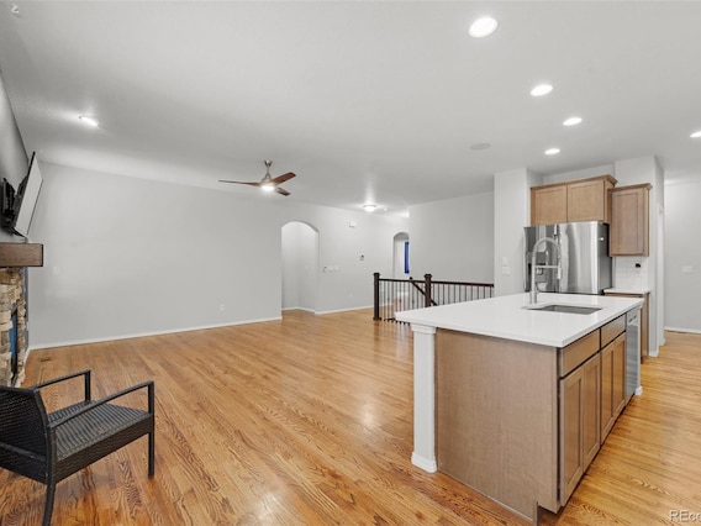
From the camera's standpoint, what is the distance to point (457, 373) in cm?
200

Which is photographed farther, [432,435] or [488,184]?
[488,184]

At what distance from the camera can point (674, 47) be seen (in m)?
2.25

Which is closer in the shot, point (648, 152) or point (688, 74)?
point (688, 74)

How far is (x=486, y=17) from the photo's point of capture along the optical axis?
6.50 ft

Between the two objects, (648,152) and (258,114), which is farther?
(648,152)

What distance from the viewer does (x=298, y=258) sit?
31.6 ft

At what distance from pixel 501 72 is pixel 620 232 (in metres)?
3.43

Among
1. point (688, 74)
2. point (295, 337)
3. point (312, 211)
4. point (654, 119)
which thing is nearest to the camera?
point (688, 74)

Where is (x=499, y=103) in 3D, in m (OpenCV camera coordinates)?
(1.30, -1.40, 3.05)

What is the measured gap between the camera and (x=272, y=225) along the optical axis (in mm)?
7581

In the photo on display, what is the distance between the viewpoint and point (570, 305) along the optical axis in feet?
9.41

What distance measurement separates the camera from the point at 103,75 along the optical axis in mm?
2641

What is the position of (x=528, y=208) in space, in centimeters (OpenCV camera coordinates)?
(266, -82, 521)

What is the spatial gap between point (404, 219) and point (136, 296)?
24.1 ft

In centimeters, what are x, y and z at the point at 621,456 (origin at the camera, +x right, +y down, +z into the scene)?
(176, 126, 226)

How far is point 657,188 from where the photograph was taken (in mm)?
4767

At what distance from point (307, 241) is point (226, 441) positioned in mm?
6924

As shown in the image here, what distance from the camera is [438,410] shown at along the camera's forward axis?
210 centimetres

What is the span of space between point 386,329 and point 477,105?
434 centimetres

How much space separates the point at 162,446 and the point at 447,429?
1.96 metres

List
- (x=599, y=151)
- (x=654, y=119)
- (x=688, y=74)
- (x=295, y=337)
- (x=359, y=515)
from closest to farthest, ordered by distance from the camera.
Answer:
(x=359, y=515)
(x=688, y=74)
(x=654, y=119)
(x=599, y=151)
(x=295, y=337)

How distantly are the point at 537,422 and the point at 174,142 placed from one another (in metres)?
4.39
